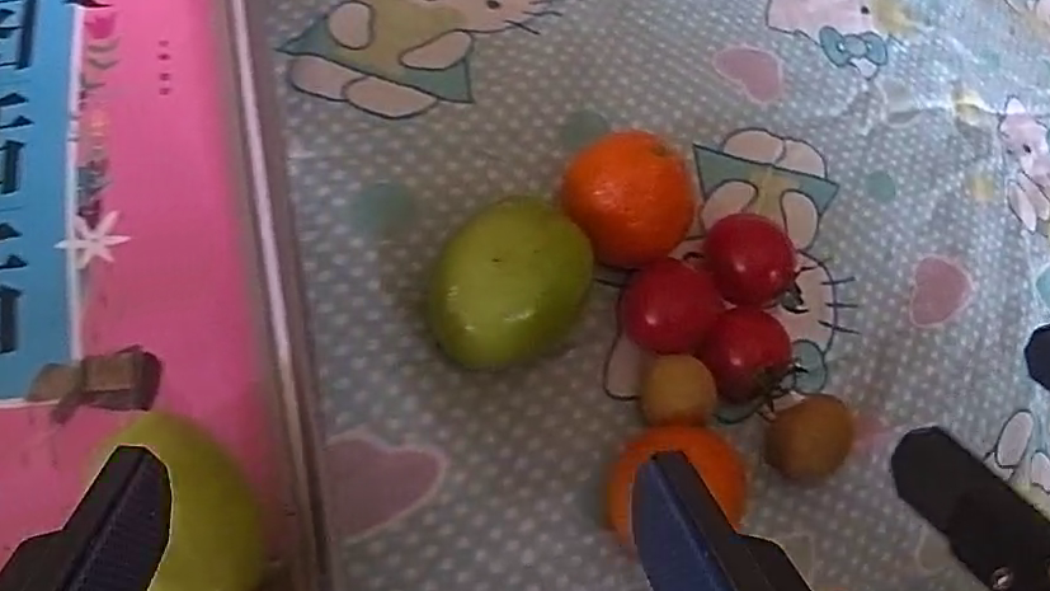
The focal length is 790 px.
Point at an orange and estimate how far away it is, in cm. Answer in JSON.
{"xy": [625, 191], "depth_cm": 22.7}
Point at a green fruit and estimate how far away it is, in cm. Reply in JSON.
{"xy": [512, 276], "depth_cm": 20.3}
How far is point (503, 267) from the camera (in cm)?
20.3
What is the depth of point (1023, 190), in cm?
29.6
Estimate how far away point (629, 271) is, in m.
0.245
